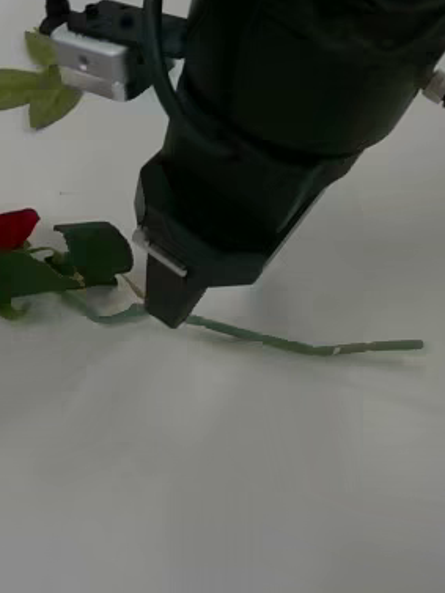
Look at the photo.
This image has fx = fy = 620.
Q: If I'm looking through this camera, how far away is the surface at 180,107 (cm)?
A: About 22.2 cm
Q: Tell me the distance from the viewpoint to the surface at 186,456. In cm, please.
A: About 32.6 cm
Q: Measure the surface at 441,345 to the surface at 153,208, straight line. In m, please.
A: About 0.211 m
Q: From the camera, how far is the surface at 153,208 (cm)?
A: About 24.7 cm
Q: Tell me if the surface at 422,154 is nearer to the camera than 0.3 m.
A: No
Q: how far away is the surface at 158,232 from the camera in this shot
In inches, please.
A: About 10.0 in
